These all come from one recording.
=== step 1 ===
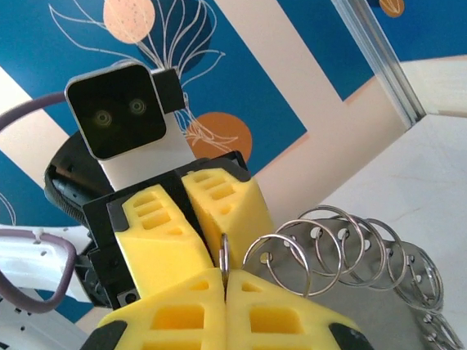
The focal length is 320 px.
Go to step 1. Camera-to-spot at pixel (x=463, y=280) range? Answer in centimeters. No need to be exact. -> About 41 centimeters.
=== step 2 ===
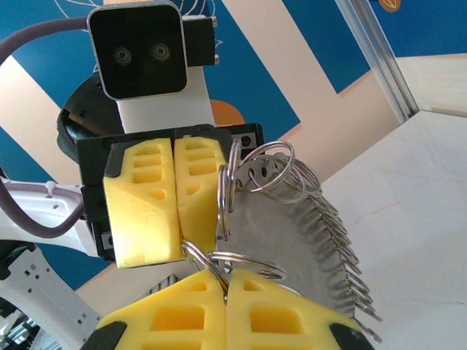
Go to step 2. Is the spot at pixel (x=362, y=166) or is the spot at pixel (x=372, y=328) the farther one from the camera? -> The spot at pixel (x=362, y=166) is further away.
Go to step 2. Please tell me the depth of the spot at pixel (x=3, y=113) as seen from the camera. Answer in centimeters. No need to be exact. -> 66 centimeters.
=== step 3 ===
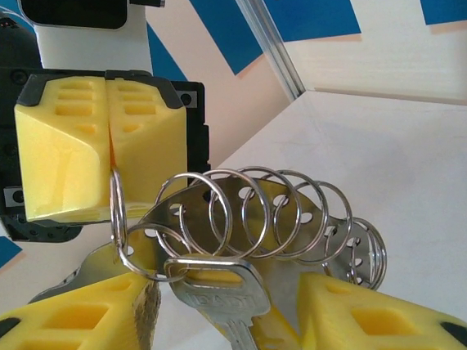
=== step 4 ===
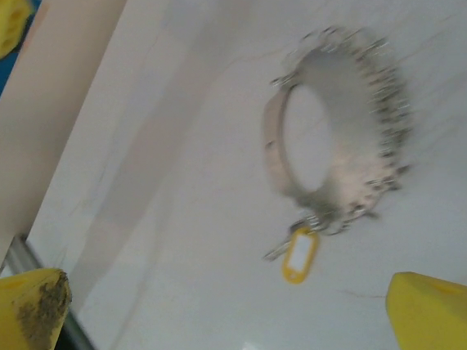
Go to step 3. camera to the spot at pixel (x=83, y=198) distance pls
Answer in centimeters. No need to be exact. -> Depth: 8 centimeters.
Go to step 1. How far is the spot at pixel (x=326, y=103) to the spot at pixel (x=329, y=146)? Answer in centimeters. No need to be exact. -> Estimated: 10 centimeters.
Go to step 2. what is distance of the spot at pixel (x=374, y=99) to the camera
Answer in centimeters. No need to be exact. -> Depth: 80 centimeters.
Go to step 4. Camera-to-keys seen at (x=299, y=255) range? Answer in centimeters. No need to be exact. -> Its depth is about 28 centimeters.
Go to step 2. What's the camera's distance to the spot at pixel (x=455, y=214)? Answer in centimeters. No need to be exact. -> Maybe 48 centimeters.
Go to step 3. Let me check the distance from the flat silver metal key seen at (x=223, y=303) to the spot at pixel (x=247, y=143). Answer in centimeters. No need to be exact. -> ~72 centimeters
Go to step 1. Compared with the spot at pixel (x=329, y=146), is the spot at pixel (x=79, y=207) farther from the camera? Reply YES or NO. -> NO
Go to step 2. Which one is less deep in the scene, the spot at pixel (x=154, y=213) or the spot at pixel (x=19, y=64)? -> That would be the spot at pixel (x=154, y=213).
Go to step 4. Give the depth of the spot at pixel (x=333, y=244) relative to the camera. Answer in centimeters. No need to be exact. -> Somewhere near 26 centimeters.
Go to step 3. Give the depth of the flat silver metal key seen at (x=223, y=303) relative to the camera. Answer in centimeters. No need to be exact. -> I'd estimate 9 centimeters.
